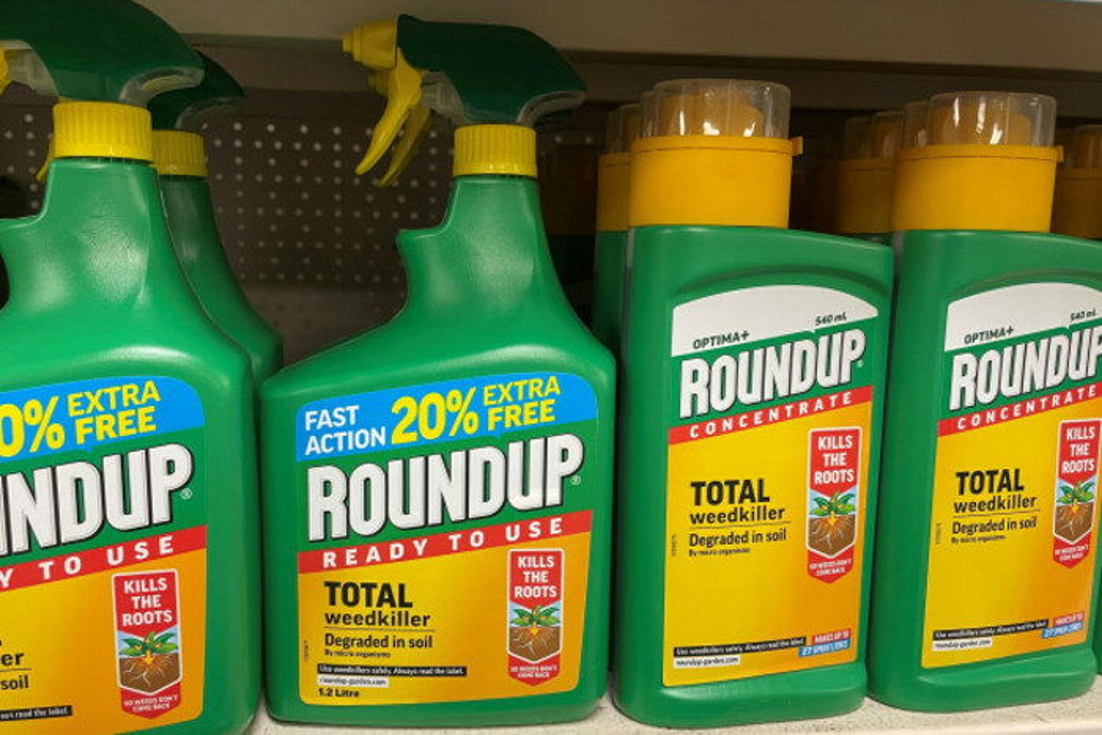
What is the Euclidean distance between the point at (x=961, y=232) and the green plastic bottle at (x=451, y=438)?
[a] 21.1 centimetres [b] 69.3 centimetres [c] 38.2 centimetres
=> [a]
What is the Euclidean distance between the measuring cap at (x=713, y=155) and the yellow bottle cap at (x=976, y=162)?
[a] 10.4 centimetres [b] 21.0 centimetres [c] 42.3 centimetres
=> [a]
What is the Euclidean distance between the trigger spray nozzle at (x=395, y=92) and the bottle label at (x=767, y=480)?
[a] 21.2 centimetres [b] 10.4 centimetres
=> [a]
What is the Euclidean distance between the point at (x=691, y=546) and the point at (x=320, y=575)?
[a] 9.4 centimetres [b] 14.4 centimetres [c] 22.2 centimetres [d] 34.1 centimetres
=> [b]
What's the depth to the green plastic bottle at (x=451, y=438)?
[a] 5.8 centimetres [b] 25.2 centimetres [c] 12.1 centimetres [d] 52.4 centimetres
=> [d]
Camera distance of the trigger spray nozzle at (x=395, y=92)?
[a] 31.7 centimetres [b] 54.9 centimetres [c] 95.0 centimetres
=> [b]
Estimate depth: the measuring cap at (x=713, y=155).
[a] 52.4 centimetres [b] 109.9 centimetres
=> [a]
